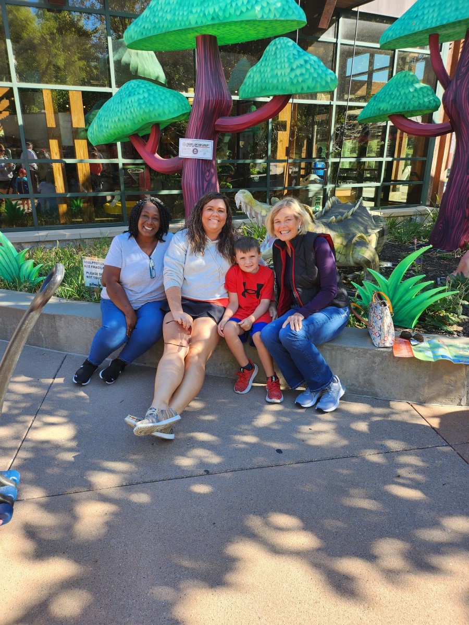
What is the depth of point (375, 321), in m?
3.090
